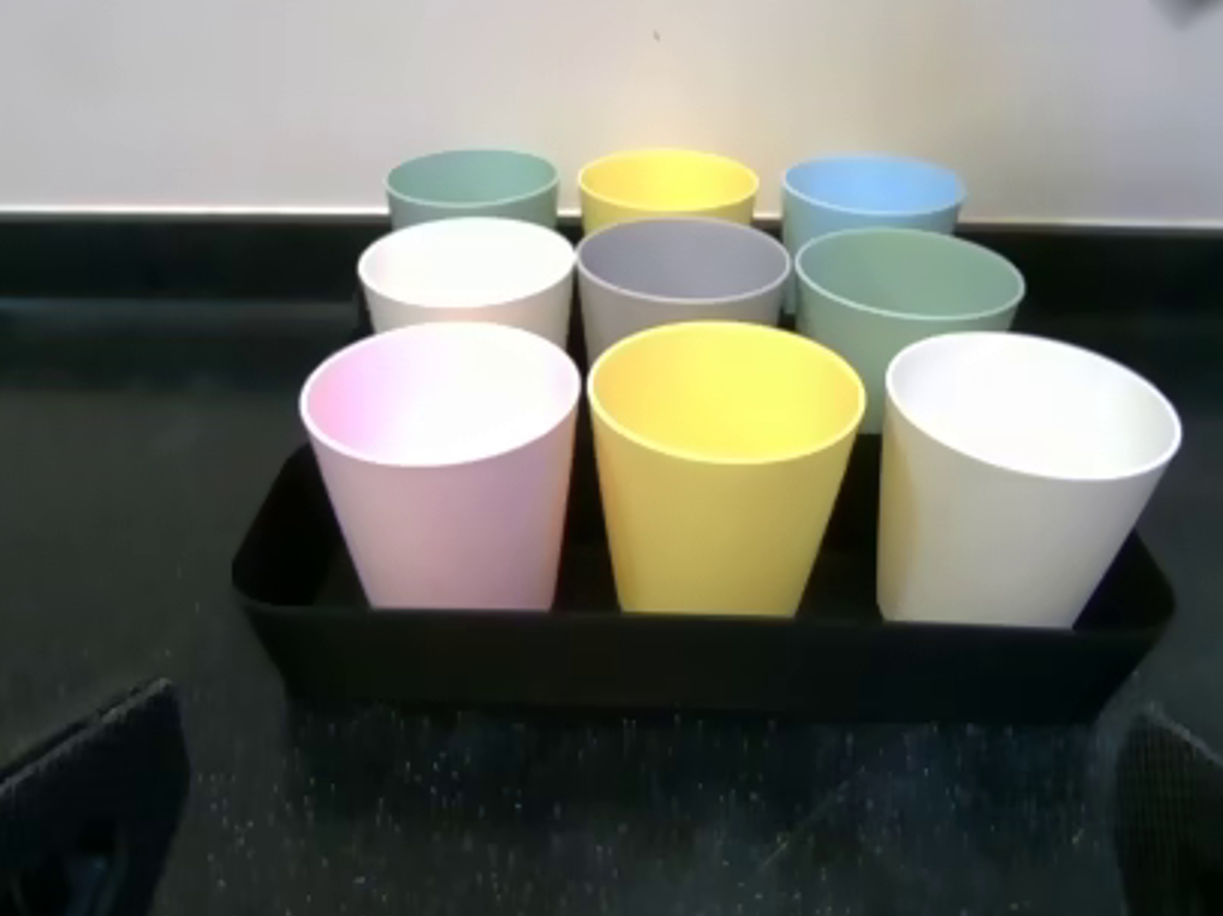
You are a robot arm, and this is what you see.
[request] False or true: from the camera, it is false that the pink cup @ <441, 402> is left of the grey cup @ <667, 269>?
[reply] false
[request] Pick the item nearer the photo's left edge: the grey cup @ <667, 269> or the mint cup @ <902, 284>?
[reply] the grey cup
[request] If the pink cup @ <441, 402> were mistakenly moved to exactly where the yellow cup @ <727, 399> is, would it shift to the right or left?
[reply] right
[request] If you were moving the mint cup @ <902, 284> instead, would you move it right or left, as the camera sees it, to put it dead centre?
[reply] left
